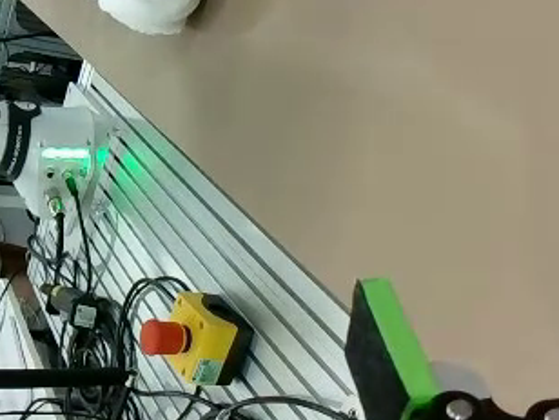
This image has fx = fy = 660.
Of the two, pixel (166,200) and the red stop button at (176,337), the farther is pixel (166,200).
Of the two, pixel (469,46) and pixel (11,353), the farther is pixel (11,353).
Of the two, pixel (461,142) and pixel (86,344), the farther is pixel (86,344).
Of the two, pixel (425,286) and pixel (66,2), the farther is pixel (66,2).
The 3D distance between the red stop button at (176,337) and pixel (469,46) comes to 44.9 cm.
